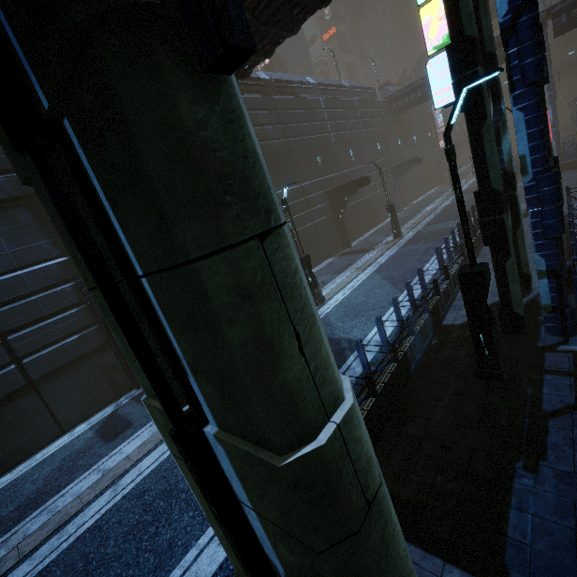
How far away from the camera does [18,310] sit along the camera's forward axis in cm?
1013

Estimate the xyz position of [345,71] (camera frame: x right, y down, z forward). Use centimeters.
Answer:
(1157, -4424, 6076)

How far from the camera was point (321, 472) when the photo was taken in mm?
1618

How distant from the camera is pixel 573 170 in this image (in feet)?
74.3

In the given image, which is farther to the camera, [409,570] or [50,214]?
[50,214]

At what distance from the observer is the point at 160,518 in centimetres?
605

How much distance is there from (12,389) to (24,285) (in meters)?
3.47

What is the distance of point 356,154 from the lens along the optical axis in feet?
91.9

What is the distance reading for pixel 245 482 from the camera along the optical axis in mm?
1972

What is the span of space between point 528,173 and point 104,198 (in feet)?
24.8

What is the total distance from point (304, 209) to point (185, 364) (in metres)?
20.8

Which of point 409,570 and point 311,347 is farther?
point 409,570

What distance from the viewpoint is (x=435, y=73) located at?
847 centimetres

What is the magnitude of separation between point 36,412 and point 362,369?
11285mm

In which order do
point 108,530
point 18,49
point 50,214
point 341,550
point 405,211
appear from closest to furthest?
point 18,49, point 341,550, point 50,214, point 108,530, point 405,211

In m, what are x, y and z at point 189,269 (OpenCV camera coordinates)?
(-0.45, -0.09, 1.37)

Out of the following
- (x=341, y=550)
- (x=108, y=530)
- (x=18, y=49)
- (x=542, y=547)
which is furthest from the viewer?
(x=108, y=530)

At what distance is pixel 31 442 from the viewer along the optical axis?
10303 mm

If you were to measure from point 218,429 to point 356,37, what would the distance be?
99833mm

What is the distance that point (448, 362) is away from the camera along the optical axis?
743cm

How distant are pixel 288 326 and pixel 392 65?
302ft

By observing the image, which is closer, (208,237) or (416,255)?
(208,237)

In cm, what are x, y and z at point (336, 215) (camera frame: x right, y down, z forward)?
(382, -574, 2372)
